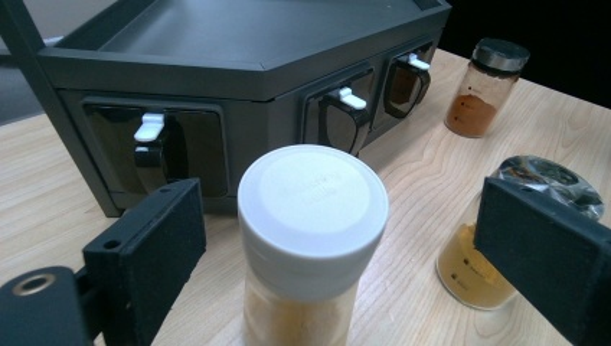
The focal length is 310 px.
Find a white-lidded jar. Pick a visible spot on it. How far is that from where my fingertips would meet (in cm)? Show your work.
Where the fingertips would meet: at (332, 194), depth: about 11.4 cm
White-lidded jar: at (310, 238), depth: about 10.4 cm
Ahead = object depth - fingertip depth = 10.4 - 11.4 = -1.0 cm
Right of the fingertips: about -0.8 cm
Down from the fingertips: about 1.4 cm
Total distance = sqrt(ahead^2 + right^2 + down^2) = sqrt((-1.0)^2 + (-0.8)^2 + 1.4^2) = 1.9 cm
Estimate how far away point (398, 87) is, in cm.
31.4
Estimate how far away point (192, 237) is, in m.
0.09
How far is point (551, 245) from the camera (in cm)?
7.3
